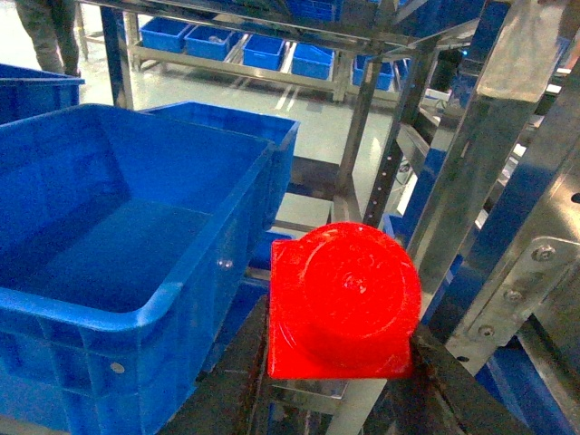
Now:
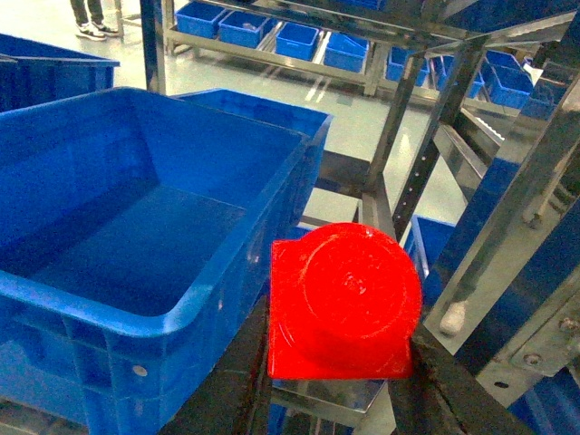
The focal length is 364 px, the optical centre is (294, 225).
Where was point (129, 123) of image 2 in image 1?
[96, 139]
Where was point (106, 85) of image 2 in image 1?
[71, 103]
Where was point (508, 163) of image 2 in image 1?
[439, 152]
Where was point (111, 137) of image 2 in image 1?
[79, 153]
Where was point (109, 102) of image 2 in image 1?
[75, 120]
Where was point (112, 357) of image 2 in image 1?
[90, 356]
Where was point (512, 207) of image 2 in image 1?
[446, 191]
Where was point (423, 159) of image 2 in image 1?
[389, 158]
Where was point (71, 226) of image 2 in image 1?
[42, 243]
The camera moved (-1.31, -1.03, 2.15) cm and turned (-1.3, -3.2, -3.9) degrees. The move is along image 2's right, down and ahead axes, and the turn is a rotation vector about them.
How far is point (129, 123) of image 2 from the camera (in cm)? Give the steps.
Same point in image 1: (96, 139)
Lens distortion: small
Corrected for the turn = (96, 139) rotated by (1.3, 3.2, 3.9) degrees = (127, 120)
Shift in y = 120 - 123 = -3 px, too small to triangulate
Depth by eye ≈ 60.9 cm
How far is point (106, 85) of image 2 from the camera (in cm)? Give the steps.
Same point in image 1: (71, 103)
Lens distortion: small
Corrected for the turn = (71, 103) rotated by (1.3, 3.2, 3.9) degrees = (105, 84)
Shift in x = 105 - 106 = -1 px, too small to triangulate
Depth by eye ≈ 102.9 cm
